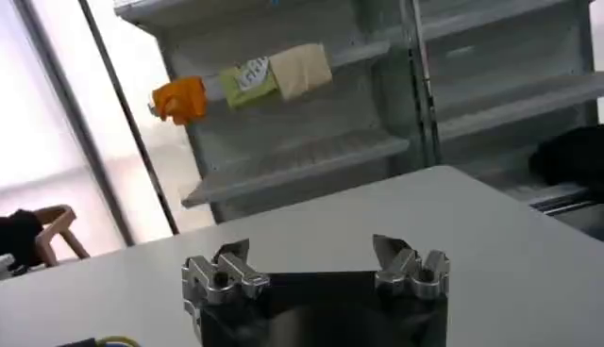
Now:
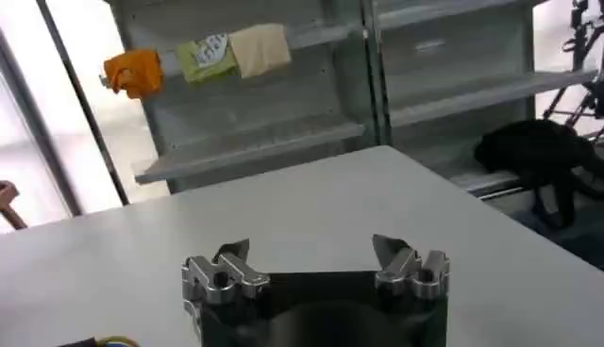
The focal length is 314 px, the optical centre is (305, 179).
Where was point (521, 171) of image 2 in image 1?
[587, 183]
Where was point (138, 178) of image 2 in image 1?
[184, 202]
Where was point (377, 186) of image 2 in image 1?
[448, 213]
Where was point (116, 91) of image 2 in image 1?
[163, 119]
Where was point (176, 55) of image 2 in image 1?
[219, 80]
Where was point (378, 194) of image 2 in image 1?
[451, 223]
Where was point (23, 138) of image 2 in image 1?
[79, 164]
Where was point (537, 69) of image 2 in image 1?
[597, 68]
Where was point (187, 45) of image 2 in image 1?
[229, 70]
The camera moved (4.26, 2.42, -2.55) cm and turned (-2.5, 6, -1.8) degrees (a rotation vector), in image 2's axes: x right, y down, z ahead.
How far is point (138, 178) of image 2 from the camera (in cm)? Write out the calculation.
Same point in image 1: (184, 202)
Lens distortion: small
With the camera's turn undone = (184, 202) rotated by (2.5, -6, 1.8) degrees = (144, 185)
Disparity in y = 185 − 178 = 7 px, too small to triangulate
Depth by eye ≈ 118.2 cm
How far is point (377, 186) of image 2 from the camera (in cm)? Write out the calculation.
Same point in image 1: (448, 213)
Lens distortion: small
With the camera's turn undone = (448, 213) rotated by (2.5, -6, 1.8) degrees = (409, 202)
Disparity in x = 409 − 377 = 32 px
Pixels from centre = 409 − 305 = 104 px
Depth = (focal length × move right − pixels from centre × move ahead) ÷ disparity = (314 × 4.26 − 104 × (-2.55)) ÷ 32 = (1337.64 − (-265.2)) ÷ 32 = 1602.84 ÷ 32 = 50.1 cm
